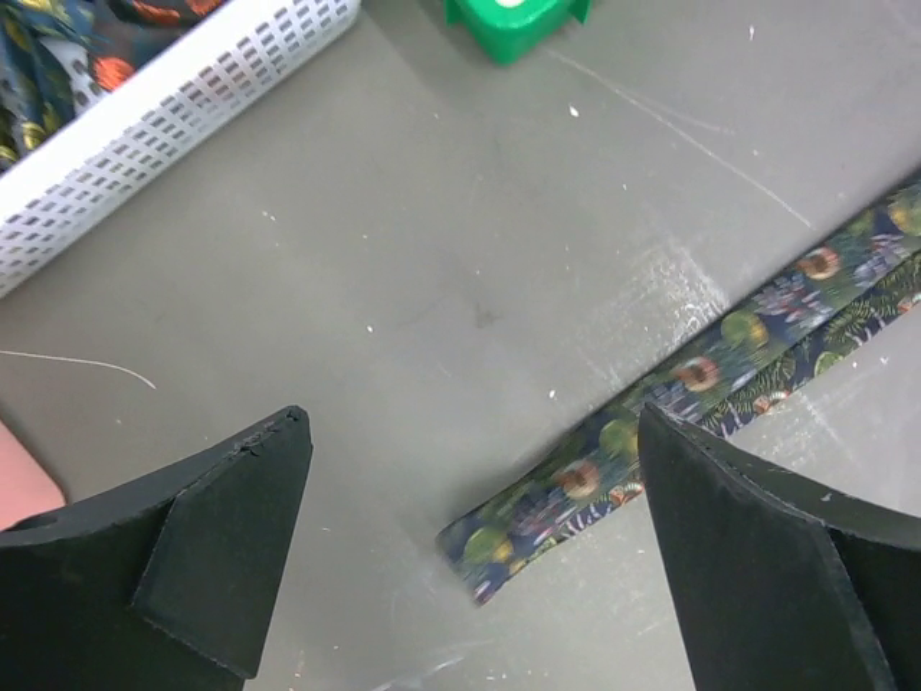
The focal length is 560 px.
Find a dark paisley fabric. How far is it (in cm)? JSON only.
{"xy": [855, 281], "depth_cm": 30.7}
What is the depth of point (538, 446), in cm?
30.8
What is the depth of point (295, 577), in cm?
30.5
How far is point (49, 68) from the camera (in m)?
0.285
